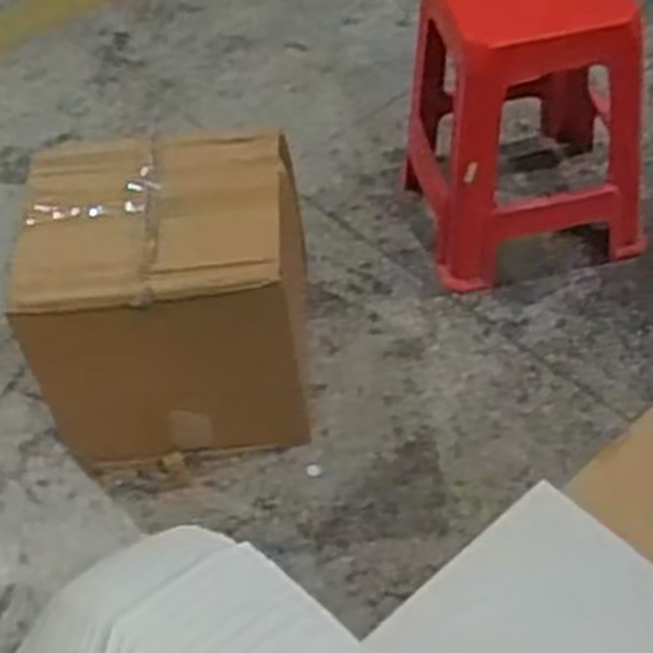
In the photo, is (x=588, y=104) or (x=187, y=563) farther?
(x=588, y=104)

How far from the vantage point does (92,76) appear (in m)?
2.27

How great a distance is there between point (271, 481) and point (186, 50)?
113.8 cm

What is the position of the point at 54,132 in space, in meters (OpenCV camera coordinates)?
(-0.545, -0.389, 2.137)

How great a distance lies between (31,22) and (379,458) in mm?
1427

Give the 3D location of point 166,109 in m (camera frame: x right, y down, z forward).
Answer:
(-0.326, -0.443, 2.166)

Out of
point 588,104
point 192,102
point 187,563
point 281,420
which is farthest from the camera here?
point 192,102

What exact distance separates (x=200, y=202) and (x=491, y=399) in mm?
543

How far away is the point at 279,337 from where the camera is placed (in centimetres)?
144.6

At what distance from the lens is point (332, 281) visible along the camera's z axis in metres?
1.79

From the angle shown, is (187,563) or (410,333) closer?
(187,563)

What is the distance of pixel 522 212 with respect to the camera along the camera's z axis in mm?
1689

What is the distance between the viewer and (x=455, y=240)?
172.0 cm

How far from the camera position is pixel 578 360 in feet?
5.49

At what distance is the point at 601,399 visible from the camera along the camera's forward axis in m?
1.61

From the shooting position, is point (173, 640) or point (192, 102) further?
point (192, 102)

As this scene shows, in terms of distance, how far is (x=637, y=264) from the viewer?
70.63 inches

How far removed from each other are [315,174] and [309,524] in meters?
0.76

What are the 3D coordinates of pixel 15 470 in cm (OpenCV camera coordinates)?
(-48.3, 22.4, 162.7)

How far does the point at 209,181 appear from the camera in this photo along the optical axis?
4.936 feet

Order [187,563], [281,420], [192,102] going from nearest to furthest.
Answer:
1. [187,563]
2. [281,420]
3. [192,102]

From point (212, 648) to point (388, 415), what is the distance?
0.99 meters

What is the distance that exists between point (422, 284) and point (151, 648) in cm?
122.7
